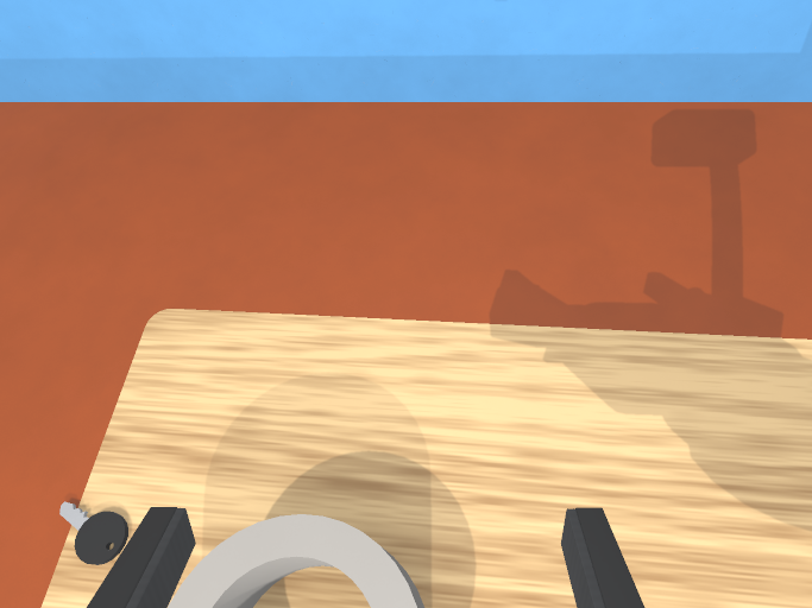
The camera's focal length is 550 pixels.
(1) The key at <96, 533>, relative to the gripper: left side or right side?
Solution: left
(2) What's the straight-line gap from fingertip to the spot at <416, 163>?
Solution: 33.4 centimeters
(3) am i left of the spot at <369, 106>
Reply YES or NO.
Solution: NO
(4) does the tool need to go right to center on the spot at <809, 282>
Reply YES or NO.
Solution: YES
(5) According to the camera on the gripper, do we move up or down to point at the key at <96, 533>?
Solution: down
